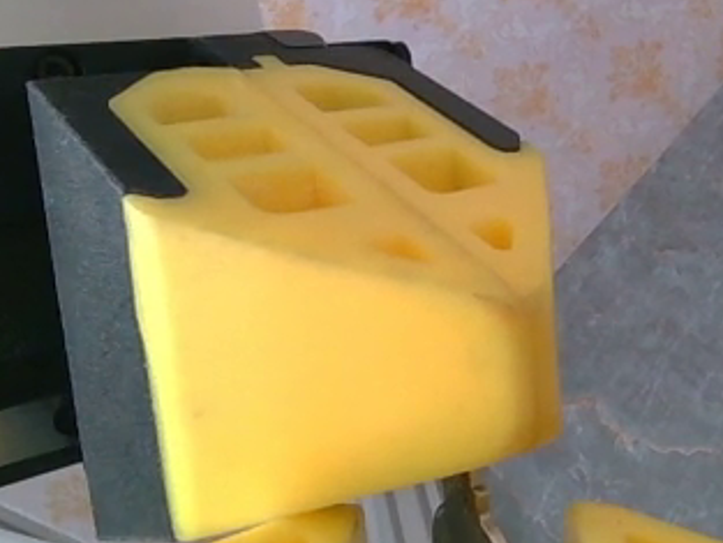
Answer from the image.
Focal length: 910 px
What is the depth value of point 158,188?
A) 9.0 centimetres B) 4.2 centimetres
A
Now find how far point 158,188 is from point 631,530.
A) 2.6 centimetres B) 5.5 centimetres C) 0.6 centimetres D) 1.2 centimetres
B
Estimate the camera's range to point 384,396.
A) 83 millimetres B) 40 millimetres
A
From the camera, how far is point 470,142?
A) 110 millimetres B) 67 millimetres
A
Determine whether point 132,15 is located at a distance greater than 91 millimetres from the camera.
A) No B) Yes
B
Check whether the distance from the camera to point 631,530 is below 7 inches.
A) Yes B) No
A
